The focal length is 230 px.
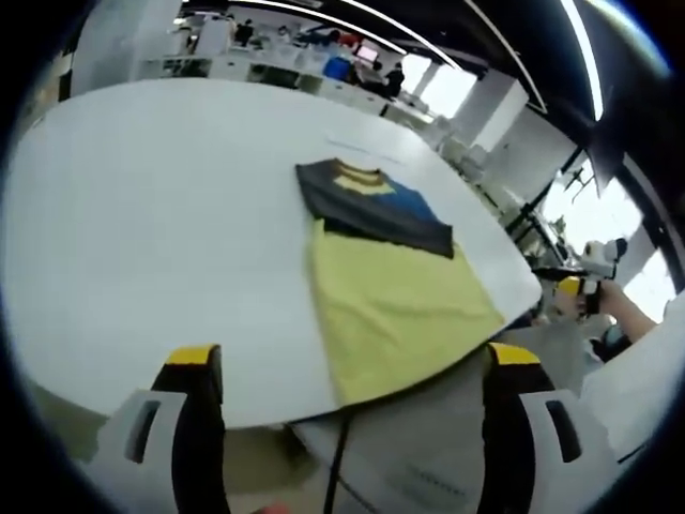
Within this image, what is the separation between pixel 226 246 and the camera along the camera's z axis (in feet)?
0.779

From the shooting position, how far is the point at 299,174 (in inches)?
15.39

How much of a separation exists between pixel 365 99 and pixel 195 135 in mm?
2375

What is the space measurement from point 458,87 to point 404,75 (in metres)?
1.782

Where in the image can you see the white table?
[139,225]

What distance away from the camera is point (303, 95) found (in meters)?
0.860

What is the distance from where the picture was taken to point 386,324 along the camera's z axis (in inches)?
10.32

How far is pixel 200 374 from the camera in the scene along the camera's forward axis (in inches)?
2.43

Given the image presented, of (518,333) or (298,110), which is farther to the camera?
(298,110)

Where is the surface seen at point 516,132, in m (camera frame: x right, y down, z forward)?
(3.648, -2.644, 3.511)

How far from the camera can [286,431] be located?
0.144m

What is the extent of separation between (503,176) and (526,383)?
17.713 ft

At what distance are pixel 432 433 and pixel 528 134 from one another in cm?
554.9

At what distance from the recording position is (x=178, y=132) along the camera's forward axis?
0.332 m

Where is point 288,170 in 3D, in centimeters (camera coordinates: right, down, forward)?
(-11.7, -14.9, 39.0)

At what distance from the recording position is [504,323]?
14.83 inches

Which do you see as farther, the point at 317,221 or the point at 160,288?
the point at 317,221

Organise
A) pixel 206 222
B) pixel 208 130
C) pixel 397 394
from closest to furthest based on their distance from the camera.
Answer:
1. pixel 397 394
2. pixel 206 222
3. pixel 208 130
